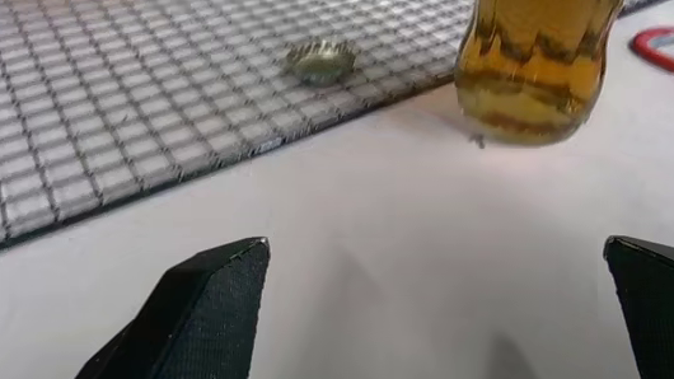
Question: Before I do anything, I need to know how wide the loose metal cap seen at (321, 61) is.
[1] 1.1 inches [2] 0.7 inches
Answer: 1

Question: Which one is closer up, the loose metal cap seen at (321, 61) or the bottle seen at (556, 19)?
[1] the loose metal cap [2] the bottle
Answer: 2

Question: Not the pixel distance, the real one: how far is the loose metal cap seen at (321, 61) from the bottle seen at (556, 19)?
[1] 3.6 inches [2] 1.7 inches
Answer: 1

